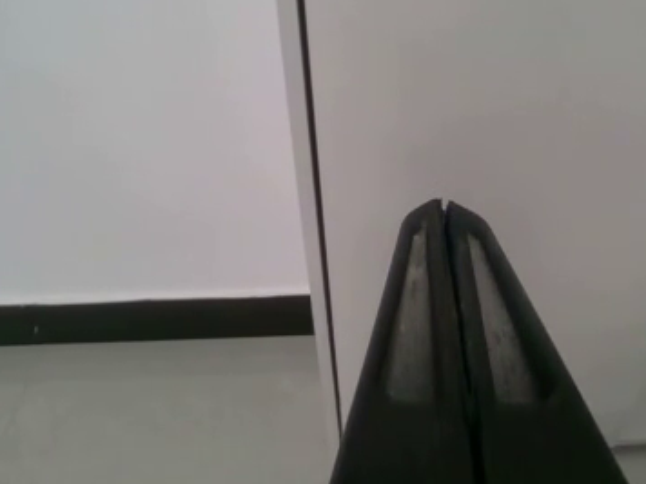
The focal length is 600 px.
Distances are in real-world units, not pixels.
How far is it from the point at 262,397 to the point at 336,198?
46.0 centimetres

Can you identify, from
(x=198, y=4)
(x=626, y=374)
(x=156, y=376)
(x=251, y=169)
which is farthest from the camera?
(x=156, y=376)

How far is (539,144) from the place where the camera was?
0.280 m

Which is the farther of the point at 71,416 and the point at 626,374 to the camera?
the point at 71,416

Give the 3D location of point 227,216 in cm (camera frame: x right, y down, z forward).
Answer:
(-10.0, -2.8, 65.9)

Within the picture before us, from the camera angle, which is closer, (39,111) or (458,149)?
(458,149)

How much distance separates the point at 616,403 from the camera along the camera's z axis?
42.2cm

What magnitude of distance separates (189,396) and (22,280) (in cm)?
23.3

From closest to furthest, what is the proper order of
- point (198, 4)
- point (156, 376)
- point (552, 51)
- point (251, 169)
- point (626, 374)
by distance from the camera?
point (552, 51) → point (626, 374) → point (198, 4) → point (251, 169) → point (156, 376)

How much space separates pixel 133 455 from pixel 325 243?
1.535ft

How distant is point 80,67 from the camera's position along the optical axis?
0.561 m

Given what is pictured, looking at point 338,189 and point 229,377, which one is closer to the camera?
point 338,189

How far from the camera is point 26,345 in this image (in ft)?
2.574

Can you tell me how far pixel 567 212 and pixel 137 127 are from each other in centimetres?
43.0

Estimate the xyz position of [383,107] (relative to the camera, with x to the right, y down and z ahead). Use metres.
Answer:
(0.028, -0.061, 0.270)

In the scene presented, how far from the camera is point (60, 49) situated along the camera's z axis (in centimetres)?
55.1

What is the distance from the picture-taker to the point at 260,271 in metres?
0.707

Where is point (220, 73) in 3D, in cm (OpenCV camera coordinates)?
(-9.0, -15.3, 55.5)

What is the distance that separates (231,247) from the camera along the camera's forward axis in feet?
2.250

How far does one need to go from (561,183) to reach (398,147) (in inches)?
3.49

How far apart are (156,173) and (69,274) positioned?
0.187m

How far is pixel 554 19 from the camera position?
0.794 feet

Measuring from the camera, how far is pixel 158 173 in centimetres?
62.7
